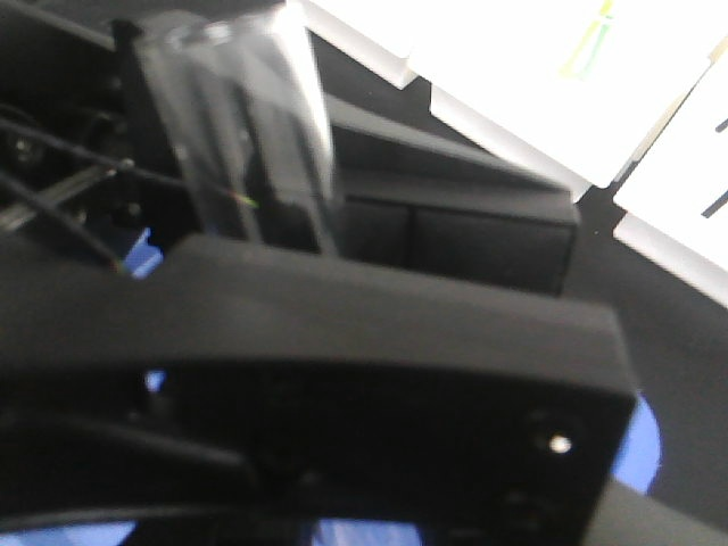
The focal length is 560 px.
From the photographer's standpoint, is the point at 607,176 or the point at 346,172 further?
the point at 607,176

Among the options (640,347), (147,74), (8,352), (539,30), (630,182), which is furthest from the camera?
(539,30)

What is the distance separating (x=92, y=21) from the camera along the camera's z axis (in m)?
0.480

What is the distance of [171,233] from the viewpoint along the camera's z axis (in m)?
0.104

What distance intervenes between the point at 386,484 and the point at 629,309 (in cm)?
35.7

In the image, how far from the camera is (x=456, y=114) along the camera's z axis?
382 mm

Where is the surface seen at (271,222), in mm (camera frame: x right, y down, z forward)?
(-15, -5, 91)

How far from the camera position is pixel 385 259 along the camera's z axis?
0.336 ft

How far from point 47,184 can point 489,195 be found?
82 millimetres

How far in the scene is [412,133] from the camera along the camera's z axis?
11.1cm

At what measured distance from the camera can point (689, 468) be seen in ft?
1.062

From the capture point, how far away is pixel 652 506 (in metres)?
0.067

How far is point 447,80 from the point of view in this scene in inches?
16.64

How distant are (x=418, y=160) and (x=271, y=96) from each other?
31 millimetres

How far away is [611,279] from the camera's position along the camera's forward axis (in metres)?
0.381

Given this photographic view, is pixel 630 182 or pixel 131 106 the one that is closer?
pixel 131 106

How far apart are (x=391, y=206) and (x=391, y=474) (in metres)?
0.050

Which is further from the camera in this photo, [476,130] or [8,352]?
[476,130]

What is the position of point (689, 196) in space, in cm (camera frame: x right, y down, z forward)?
(20.7, -3.7, 35.4)

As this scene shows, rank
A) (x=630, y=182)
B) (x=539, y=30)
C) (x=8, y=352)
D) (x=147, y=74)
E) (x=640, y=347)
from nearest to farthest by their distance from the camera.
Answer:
(x=8, y=352) < (x=147, y=74) < (x=630, y=182) < (x=640, y=347) < (x=539, y=30)

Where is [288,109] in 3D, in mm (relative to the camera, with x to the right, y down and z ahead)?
(-12, -23, 88)

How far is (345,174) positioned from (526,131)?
344 millimetres

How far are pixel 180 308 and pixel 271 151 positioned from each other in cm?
4.0
